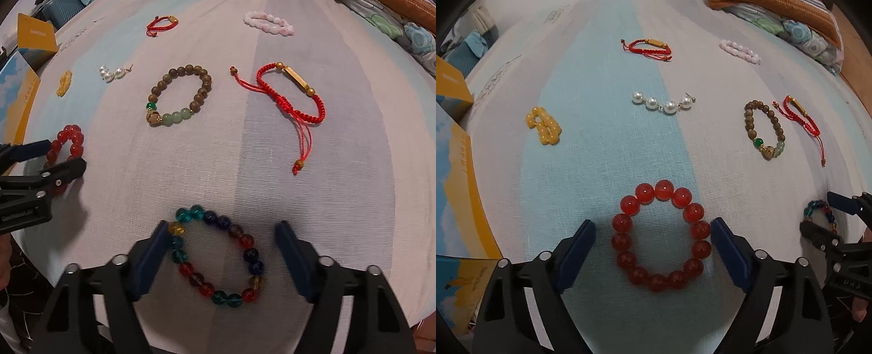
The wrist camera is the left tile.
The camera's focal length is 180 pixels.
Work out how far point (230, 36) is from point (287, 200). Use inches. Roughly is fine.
8
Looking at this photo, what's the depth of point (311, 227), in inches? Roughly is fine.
4
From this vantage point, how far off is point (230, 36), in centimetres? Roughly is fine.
17
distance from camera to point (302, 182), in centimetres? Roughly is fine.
12
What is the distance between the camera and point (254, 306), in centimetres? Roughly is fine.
9
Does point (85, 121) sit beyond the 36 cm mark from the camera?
no
